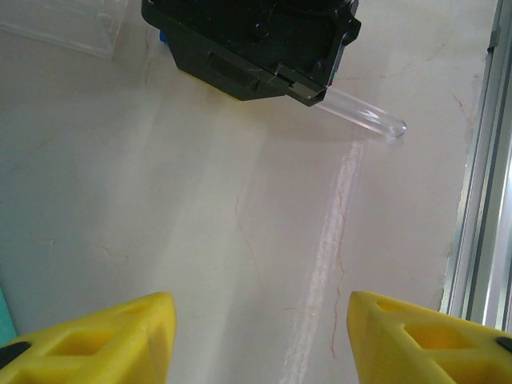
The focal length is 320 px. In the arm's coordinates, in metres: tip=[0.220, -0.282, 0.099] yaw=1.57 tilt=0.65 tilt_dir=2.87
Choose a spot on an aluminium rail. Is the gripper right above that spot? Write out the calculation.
Aluminium rail: at (480, 200)
Where the gripper would land: (231, 280)
Offset right in the picture: about 0.173 m
Offset up in the picture: about 0.049 m
Picture right, in the arm's axes = (cos(yaw), sin(yaw)) = (cos(1.57), sin(1.57)) = (0.001, 1.000)
Picture up, in the arm's axes = (-sin(yaw), cos(yaw)) = (-1.000, 0.001)
Move = offset right * picture right + offset up * picture up = 0.173 * (0.001, 1.000) + 0.049 * (-1.000, 0.001) = (-0.049, 0.173) m
Target = tip + move = (0.220, -0.282) + (-0.049, 0.173) = (0.171, -0.109) m
Length of the move = sqrt((-0.049)^2 + 0.173^2) = 0.180 m
Lined up (within 0.02 m)? 0.180 >= 0.02, so no
